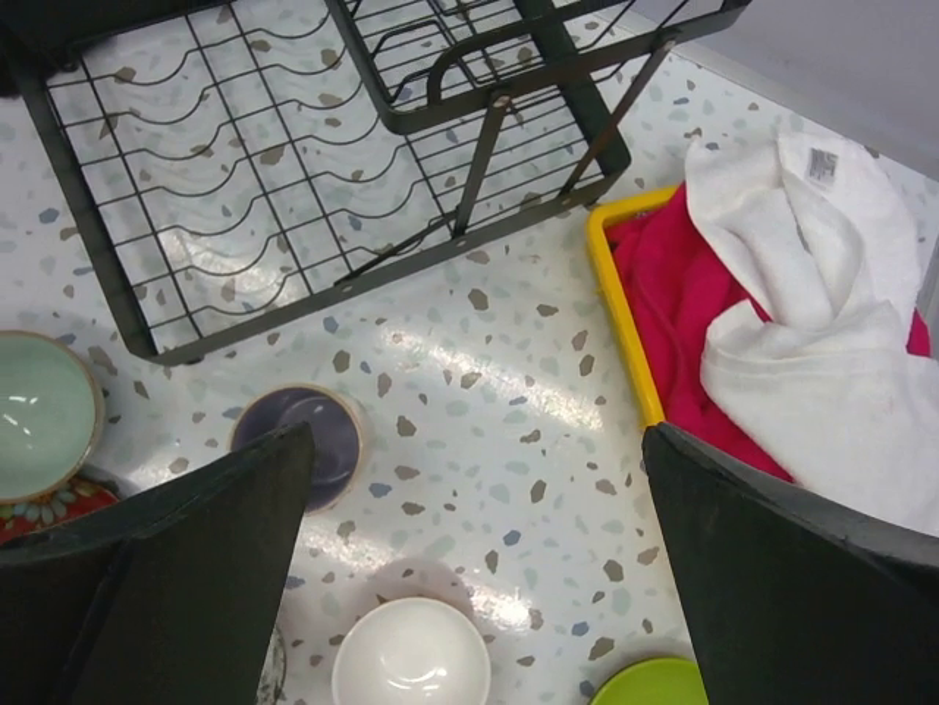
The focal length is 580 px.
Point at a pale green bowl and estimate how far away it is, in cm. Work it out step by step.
Pixel: (50, 395)
Endpoints: (52, 340), (52, 489)
Span in the image = 489 - 340 = 149 px
Actual span ~ 10.6 cm
Depth = focal length * actual span / span in the image = 580 * 10.6 / 149 = 41.3 cm
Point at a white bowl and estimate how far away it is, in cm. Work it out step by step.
Pixel: (413, 652)
Endpoints: (339, 651), (486, 651)
Span in the image = 486 - 339 = 147 px
Actual span ~ 11.0 cm
Depth = focal length * actual span / span in the image = 580 * 11.0 / 147 = 43.4 cm
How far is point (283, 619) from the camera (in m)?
0.471
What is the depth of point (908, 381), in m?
0.448
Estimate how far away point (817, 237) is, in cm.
45.4
